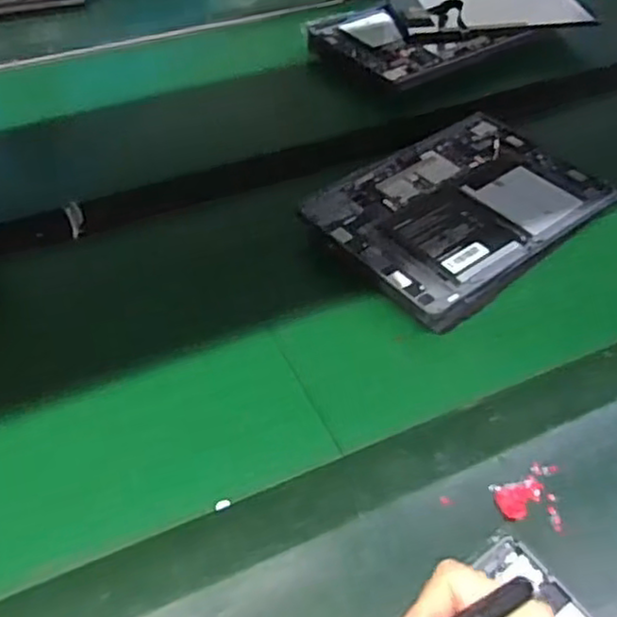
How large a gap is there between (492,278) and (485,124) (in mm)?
220

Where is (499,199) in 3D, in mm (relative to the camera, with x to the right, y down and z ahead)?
(171, -98, 617)

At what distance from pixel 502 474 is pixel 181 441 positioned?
21.4 centimetres

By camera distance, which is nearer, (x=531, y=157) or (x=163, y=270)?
(x=163, y=270)

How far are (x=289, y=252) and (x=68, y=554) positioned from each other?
28.4cm

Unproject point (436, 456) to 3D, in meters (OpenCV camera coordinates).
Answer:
(0.084, 0.097, 0.455)

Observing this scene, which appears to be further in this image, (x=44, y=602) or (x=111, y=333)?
(x=111, y=333)

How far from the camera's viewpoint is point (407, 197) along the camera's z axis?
0.61m

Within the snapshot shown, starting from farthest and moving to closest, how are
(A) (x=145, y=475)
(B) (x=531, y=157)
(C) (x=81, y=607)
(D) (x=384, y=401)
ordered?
(B) (x=531, y=157)
(D) (x=384, y=401)
(A) (x=145, y=475)
(C) (x=81, y=607)

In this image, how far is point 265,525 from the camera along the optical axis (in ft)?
1.39

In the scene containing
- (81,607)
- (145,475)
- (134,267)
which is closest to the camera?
(81,607)

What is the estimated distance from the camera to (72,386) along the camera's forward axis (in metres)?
0.51

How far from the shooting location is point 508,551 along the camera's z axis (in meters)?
0.39

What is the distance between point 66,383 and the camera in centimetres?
50.7

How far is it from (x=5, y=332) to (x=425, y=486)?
33.3 centimetres

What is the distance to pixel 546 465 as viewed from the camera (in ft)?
1.50

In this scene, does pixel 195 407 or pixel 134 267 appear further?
pixel 134 267

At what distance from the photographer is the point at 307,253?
571 mm

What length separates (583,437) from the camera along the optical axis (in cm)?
47.8

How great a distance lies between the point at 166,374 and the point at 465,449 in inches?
8.70

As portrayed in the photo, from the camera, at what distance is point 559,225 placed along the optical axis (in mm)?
598

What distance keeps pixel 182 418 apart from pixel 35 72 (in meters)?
0.58

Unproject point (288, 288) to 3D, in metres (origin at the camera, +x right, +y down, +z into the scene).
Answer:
(-0.017, -0.017, 0.560)
